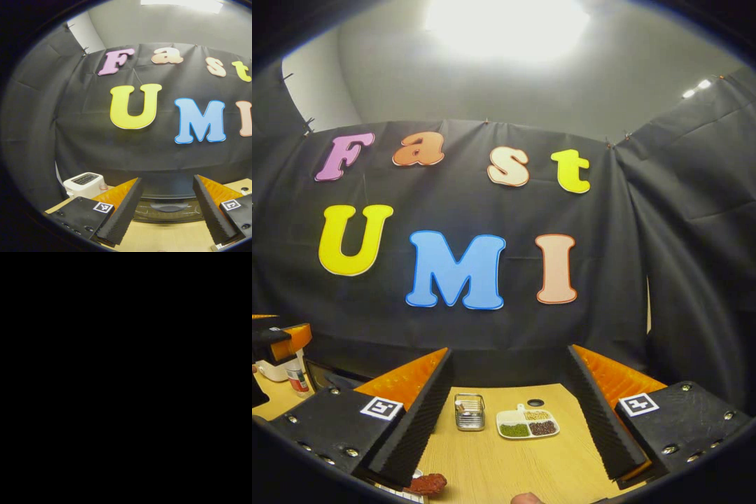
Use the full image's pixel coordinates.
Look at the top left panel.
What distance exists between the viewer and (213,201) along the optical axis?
0.169 ft

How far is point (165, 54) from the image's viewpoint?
0.73 m

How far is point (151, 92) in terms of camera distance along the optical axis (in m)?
0.69

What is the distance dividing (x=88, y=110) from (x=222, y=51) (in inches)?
56.16

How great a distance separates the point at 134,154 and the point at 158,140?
7.00 inches

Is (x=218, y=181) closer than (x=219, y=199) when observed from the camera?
No

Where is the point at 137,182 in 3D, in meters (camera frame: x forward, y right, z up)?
(0.133, 0.011, -0.086)

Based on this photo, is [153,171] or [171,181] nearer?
[171,181]

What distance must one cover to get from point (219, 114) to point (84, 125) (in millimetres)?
954

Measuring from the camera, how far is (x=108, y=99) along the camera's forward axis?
77.2cm

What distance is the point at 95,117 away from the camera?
0.77 meters

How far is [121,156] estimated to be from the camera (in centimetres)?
69.4

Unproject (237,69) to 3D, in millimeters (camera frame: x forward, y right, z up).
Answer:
(532, 993, 683)

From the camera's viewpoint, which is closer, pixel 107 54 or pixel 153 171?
pixel 153 171

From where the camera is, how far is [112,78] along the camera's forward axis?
0.81 metres

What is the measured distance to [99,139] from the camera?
743 mm

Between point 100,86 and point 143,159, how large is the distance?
2.217 feet
